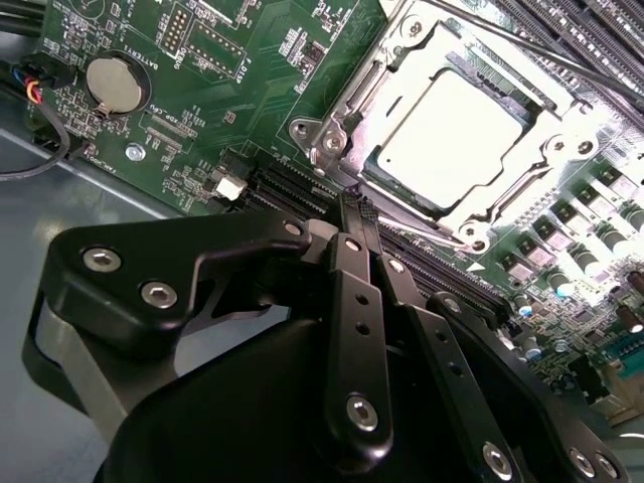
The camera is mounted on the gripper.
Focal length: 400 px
- If you measured straight from the cpu cover @ (x=371, y=90) to the coin battery @ (x=116, y=84) with a ruler, what would you get?
- About 9.2 cm
- Next: point (x=594, y=228) or the cpu cover @ (x=371, y=90), which is closer to the camera?
- The cpu cover @ (x=371, y=90)
- Depth estimate for point (x=580, y=315), please.
- About 19.8 cm
- Give the range difference of the coin battery @ (x=116, y=84) relative to point (x=382, y=406).
- About 7.7 cm
